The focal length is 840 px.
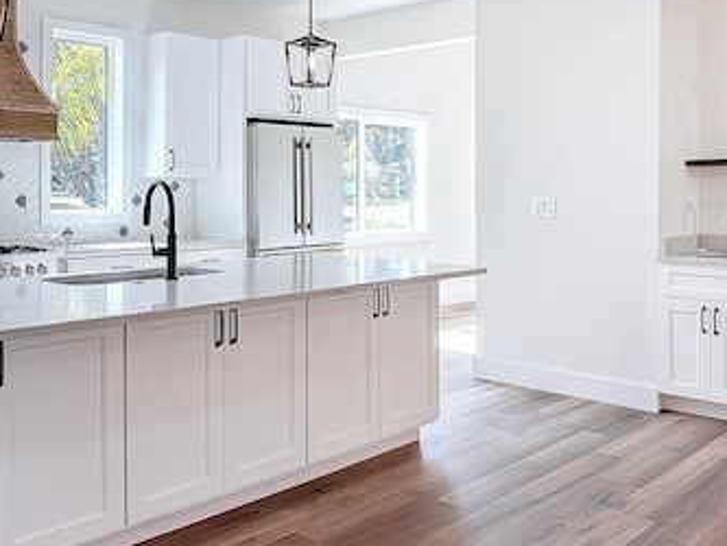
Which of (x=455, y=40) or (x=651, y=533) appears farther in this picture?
(x=455, y=40)

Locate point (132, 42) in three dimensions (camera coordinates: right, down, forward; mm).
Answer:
(-1624, -1620, 5759)

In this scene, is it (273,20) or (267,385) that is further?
(273,20)

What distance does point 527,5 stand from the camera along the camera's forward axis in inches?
195

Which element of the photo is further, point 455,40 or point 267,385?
point 455,40

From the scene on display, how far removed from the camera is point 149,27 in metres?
5.85

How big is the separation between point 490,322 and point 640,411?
1096 millimetres

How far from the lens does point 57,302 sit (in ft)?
9.19

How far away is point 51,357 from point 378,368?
1542 millimetres

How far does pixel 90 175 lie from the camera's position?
18.7 ft

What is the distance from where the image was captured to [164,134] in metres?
5.64

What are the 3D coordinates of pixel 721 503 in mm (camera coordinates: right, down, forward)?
(1412, 897, 3382)

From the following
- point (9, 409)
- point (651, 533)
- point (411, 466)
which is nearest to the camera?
point (9, 409)

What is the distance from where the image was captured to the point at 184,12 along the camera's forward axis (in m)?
6.06

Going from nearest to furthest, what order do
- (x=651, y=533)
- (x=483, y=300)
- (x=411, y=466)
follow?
1. (x=651, y=533)
2. (x=411, y=466)
3. (x=483, y=300)

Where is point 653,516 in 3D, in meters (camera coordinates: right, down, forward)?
(1.10, 0.91, 3.25)

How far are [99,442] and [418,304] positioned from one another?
1.65 m

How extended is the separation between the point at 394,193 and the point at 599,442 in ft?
16.5

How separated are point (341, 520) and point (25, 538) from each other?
1.11 m

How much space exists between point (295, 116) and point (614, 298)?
268 centimetres

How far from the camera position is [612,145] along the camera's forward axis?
4.67 metres

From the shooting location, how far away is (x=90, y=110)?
566 cm

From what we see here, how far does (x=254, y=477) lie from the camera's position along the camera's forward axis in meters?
3.29
